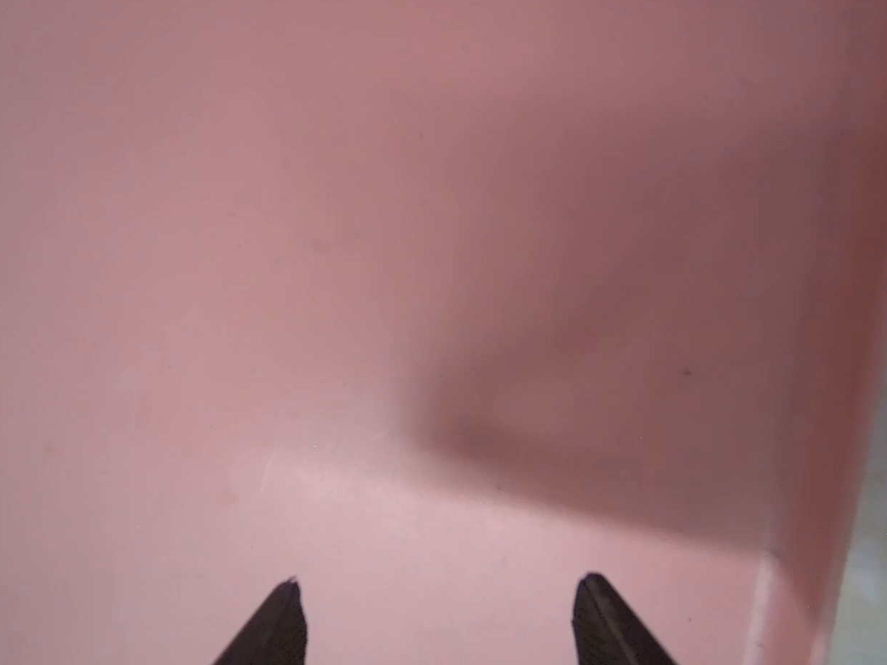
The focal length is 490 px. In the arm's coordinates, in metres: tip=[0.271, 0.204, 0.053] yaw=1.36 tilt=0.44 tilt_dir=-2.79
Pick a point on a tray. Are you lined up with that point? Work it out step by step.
Tray: at (215, 216)
Going straight down, the gripper lands at: (469, 510)
Gap right in the image ≈ -0.070 m
Gap up in the image ≈ 0.075 m
Image right, in the arm's axes = (cos(yaw), sin(yaw)) = (cos(1.36), sin(1.36)) = (0.209, 0.978)
Image up, in the arm's axes = (-sin(yaw), cos(yaw)) = (-0.978, 0.209)
Move = gap right * image right + gap up * image up = -0.070 * (0.209, 0.978) + 0.075 * (-0.978, 0.209) = (-0.088, -0.053) m
Goal = tip + move = (0.271, 0.204) + (-0.088, -0.053) = (0.183, 0.151) m
Length of the move = sqrt((-0.088)^2 + (-0.053)^2) = 0.103 m
Lined up (within 0.02 m)? 0.103 >= 0.02, so no
